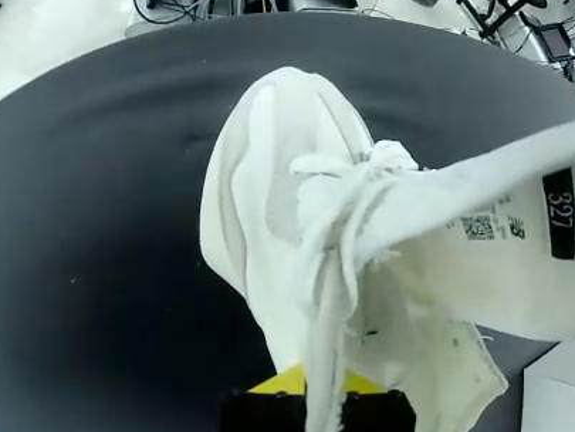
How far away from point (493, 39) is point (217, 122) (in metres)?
2.020

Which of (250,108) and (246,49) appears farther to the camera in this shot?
(246,49)

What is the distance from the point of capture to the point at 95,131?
21.0cm

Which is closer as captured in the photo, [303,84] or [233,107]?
[303,84]

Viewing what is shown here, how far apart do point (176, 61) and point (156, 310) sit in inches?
8.12

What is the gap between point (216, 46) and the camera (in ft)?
0.773

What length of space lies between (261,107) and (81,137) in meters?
0.178

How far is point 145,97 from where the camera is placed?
0.219 m

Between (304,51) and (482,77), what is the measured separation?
0.692 feet

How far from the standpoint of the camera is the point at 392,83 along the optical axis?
0.247 meters

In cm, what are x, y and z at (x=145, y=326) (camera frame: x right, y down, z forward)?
(-10.4, 7.5, 18.7)

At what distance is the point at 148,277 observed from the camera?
193 millimetres

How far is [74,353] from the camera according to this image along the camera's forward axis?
6.90 inches

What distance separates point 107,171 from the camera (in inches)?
8.05

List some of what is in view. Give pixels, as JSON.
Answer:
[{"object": "white sneaker", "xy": [280, 206]}]

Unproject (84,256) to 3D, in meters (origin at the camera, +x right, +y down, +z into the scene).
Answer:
(-0.157, 0.025, 0.191)

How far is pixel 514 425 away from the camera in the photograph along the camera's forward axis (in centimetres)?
19.9

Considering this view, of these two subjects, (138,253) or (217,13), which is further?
(217,13)
